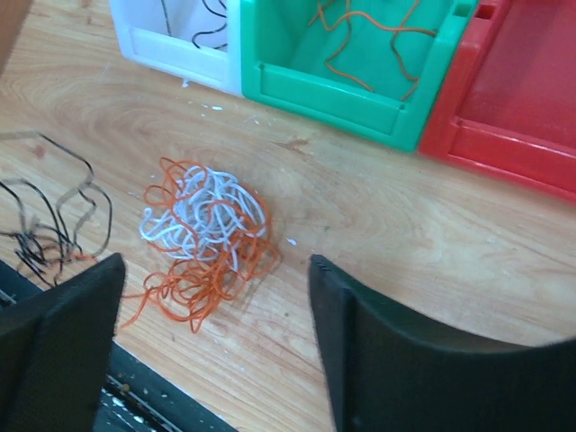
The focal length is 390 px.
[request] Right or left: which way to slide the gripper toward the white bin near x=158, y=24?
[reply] Left.
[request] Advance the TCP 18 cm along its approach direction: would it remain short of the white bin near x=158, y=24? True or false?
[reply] True.
